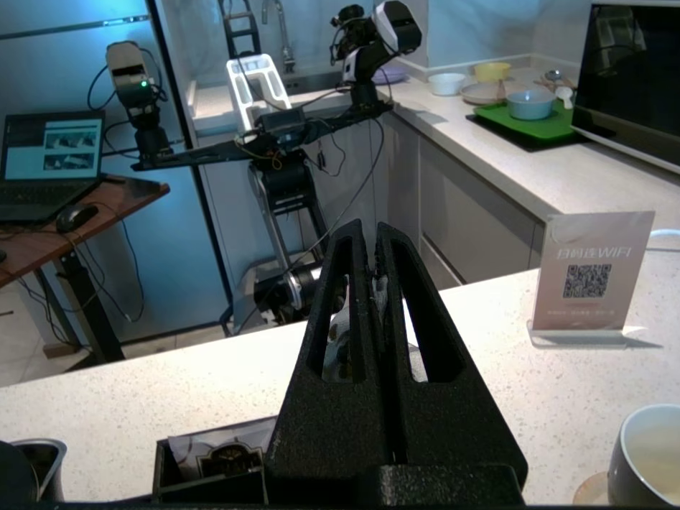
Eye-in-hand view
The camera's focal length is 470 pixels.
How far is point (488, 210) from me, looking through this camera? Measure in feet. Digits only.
3.5
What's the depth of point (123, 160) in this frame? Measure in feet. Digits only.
4.3
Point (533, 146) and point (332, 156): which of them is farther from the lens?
point (332, 156)
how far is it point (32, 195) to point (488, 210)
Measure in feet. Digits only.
3.7
